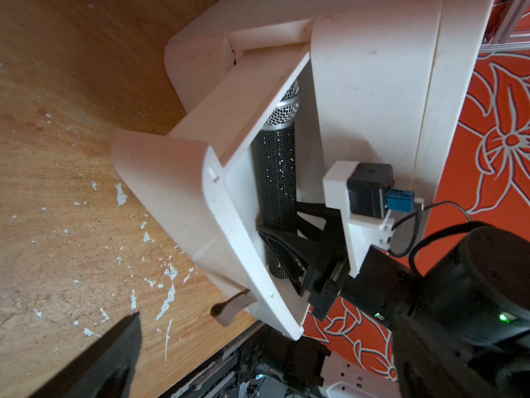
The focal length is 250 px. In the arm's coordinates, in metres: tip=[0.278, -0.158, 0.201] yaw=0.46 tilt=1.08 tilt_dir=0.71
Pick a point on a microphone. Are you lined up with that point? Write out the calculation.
Microphone: pixel (272, 144)
Where the gripper would land if lowered vertically: (40, 228)
Error right in the picture ~ 0.143 m
Error up in the picture ~ 0.048 m
Picture right, in the arm's axes = (cos(yaw), sin(yaw)) = (cos(0.46), sin(0.46)) = (0.896, 0.444)
Picture up, in the arm's axes = (-sin(yaw), cos(yaw)) = (-0.444, 0.896)
Move = error right * picture right + error up * picture up = 0.143 * (0.896, 0.444) + 0.048 * (-0.444, 0.896) = (0.107, 0.106) m
Target = tip + move = (0.278, -0.158) + (0.107, 0.106) = (0.385, -0.052) m
Length of the move = sqrt(0.107**2 + 0.106**2) = 0.151 m
Lined up (within 0.02 m)? 0.151 >= 0.02, so no
